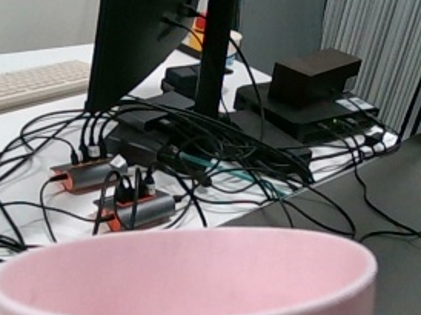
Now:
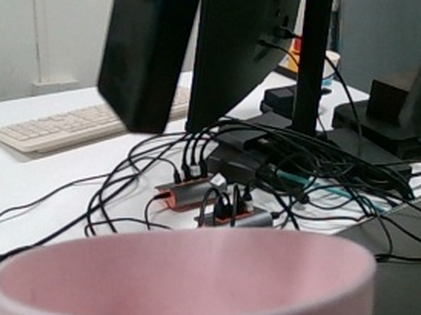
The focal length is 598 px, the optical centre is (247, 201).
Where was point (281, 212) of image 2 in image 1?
[184, 196]
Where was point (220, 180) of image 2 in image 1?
[120, 162]
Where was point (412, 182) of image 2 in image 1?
[312, 165]
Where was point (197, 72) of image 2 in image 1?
[98, 49]
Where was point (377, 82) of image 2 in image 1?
[279, 65]
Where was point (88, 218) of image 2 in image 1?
out of view
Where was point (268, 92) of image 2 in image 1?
[169, 71]
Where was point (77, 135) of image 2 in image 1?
out of view
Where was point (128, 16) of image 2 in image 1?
moved
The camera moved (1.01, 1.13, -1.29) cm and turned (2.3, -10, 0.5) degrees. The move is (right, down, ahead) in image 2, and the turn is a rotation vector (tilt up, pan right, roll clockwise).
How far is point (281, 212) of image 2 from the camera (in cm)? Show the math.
Same point in image 1: (184, 196)
Lens distortion: small
With the camera's turn undone = (184, 196) rotated by (-2.3, 10, -0.5) degrees = (289, 220)
Shift in x = 289 − 281 = 8 px, too small to triangulate
Estimated depth ≈ 88.4 cm
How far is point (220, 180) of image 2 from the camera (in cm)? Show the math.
Same point in image 1: (120, 162)
Lens distortion: small
With the camera's turn undone = (120, 162) rotated by (-2.3, 10, -0.5) degrees = (226, 187)
Shift in y = 187 − 180 = 7 px, too small to triangulate
Estimated depth ≈ 91.2 cm
